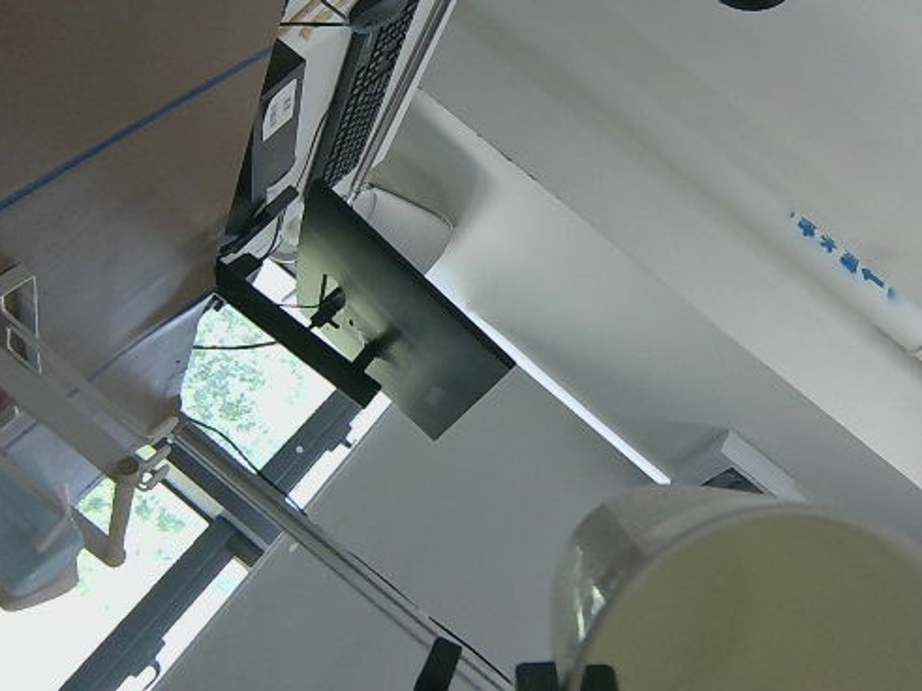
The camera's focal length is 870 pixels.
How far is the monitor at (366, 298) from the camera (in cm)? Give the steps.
True span ≈ 31.2 cm
Opposite edges: (299, 235), (474, 401)
Apparent span = sqrt((474 - 299)^2 + (401 - 235)^2) = 241 px
Depth = focal length * true span / apparent span = 870 * 31.2 / 241 = 112.6 cm
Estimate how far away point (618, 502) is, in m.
0.241
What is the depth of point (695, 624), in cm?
22.3
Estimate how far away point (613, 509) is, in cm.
23.5
